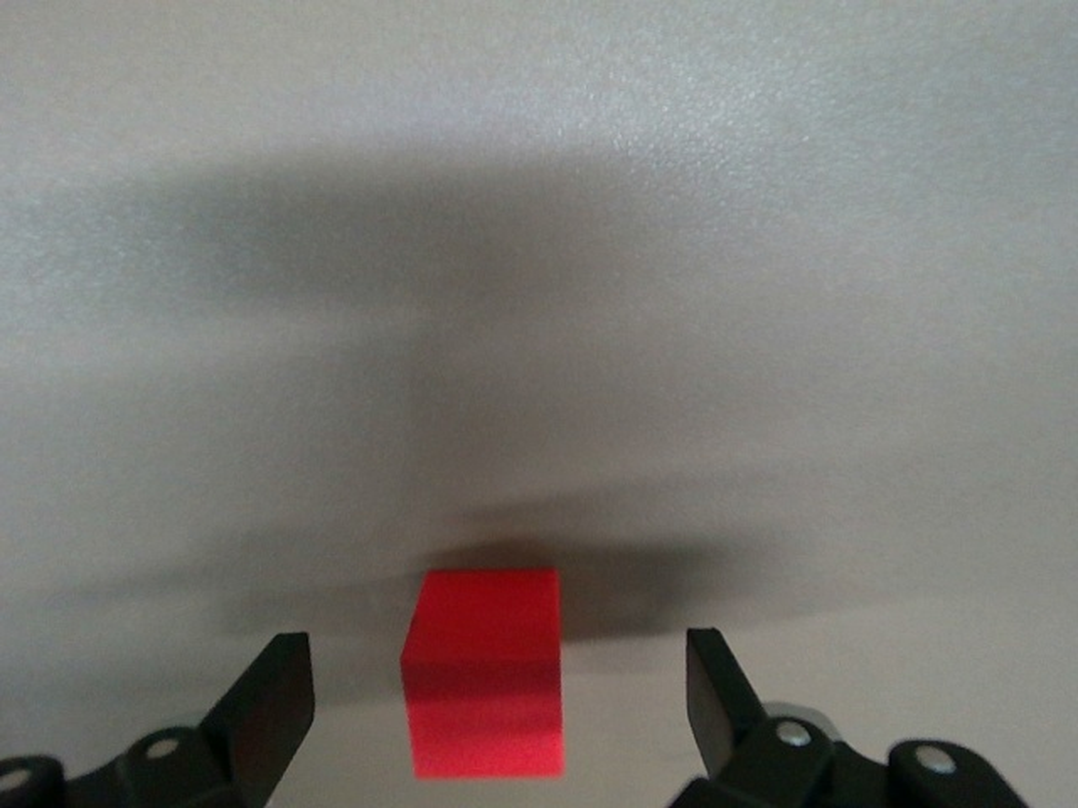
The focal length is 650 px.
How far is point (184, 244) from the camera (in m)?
0.146
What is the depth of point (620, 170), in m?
0.141
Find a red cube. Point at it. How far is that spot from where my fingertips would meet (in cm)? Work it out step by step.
Where the fingertips would meet: pixel (499, 643), depth ≈ 16.4 cm
Red cube: pixel (480, 660), depth ≈ 14.4 cm
Ahead = object depth - fingertip depth = 14.4 - 16.4 = -2.0 cm
Right of the fingertips ≈ -0.3 cm
Down from the fingertips ≈ -0.3 cm
Straight-line distance = sqrt(ahead^2 + right^2 + down^2) = sqrt((-2.0)^2 + (-0.3)^2 + (-0.3)^2) = 2.0 cm
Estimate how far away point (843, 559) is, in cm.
17.1
